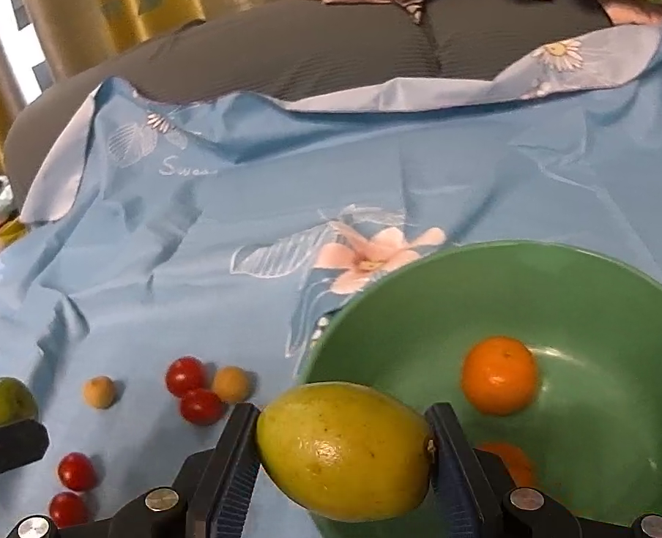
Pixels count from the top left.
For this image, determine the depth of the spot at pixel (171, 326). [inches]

14.8 inches

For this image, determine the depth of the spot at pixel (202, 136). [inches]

22.9 inches

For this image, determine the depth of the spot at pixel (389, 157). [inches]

20.3 inches

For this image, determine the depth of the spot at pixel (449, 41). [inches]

21.8 inches

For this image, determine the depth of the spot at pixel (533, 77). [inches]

19.5 inches

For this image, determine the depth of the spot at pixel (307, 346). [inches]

12.5 inches

